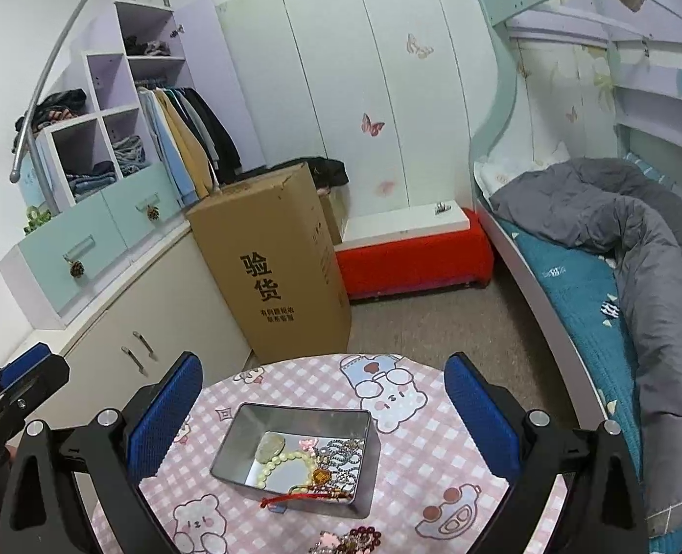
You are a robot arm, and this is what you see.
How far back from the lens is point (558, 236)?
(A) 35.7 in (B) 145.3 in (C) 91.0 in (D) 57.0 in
A
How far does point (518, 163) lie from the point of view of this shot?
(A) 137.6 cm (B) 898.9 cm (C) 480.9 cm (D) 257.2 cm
A
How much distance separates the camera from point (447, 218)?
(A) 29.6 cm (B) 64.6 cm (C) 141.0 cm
C
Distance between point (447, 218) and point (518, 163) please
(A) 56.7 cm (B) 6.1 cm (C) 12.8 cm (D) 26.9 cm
A
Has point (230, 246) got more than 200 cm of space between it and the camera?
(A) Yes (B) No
B
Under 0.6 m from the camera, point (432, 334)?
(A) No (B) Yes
A
